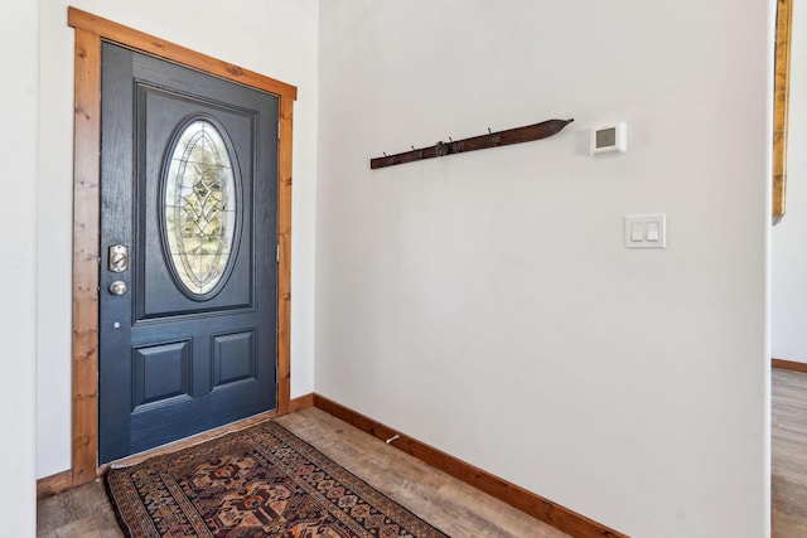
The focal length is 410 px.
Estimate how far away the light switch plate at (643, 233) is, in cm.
147.9
